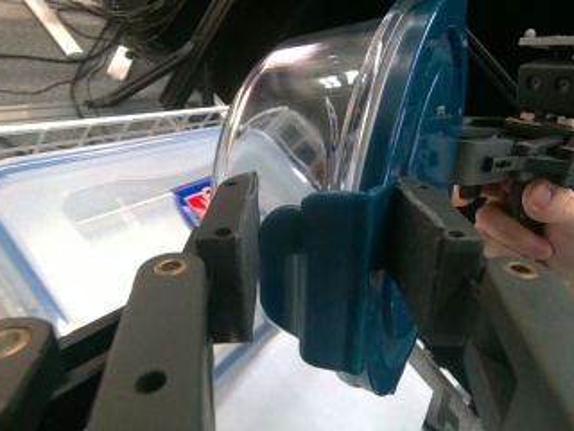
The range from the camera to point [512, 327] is 0.059 meters.
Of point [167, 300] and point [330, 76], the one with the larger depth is point [330, 76].
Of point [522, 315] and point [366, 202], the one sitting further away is point [366, 202].
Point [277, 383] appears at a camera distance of 0.498 meters.
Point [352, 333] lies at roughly 0.107 meters from the camera.
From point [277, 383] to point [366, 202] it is 0.458 meters.
